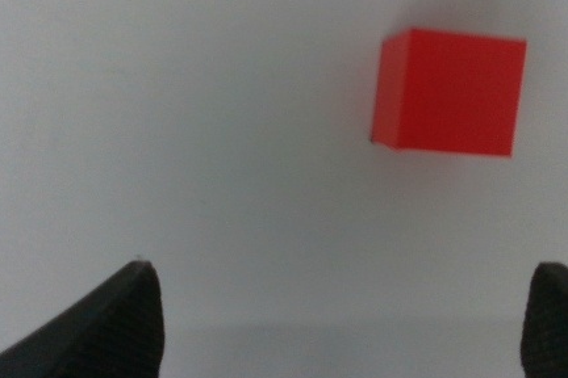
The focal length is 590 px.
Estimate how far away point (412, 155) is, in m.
0.291
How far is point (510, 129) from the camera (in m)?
0.245
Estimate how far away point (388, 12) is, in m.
0.284
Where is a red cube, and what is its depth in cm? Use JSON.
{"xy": [447, 92], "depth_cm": 24.0}
